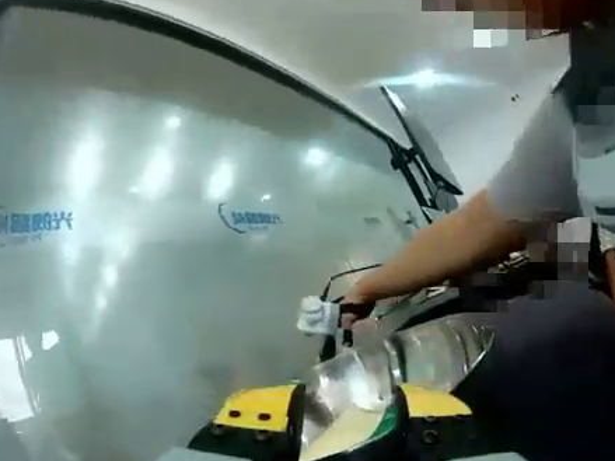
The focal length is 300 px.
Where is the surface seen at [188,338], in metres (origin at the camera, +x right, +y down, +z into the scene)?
(-0.253, 0.215, 0.553)

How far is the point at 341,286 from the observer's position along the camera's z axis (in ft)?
3.410

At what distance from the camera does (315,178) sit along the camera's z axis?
4.341ft

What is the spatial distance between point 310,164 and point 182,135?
2.101 ft

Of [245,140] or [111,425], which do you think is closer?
[111,425]

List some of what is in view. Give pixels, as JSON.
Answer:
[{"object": "metal bowl", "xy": [422, 353]}]

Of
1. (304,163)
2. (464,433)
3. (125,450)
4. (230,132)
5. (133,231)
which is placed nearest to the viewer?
(464,433)

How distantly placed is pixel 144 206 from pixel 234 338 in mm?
380

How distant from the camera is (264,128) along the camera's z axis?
1.234m

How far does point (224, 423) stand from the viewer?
0.074 metres

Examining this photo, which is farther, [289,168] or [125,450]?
[289,168]

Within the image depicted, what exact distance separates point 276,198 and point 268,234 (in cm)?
18.0

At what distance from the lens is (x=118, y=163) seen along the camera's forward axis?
0.636m

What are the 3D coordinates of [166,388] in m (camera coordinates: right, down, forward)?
(-0.278, 0.286, 0.456)

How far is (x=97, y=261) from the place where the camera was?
48.7 cm

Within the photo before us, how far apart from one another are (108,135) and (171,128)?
22.9cm

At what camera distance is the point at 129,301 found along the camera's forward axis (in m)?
0.500

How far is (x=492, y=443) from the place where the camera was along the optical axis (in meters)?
0.053
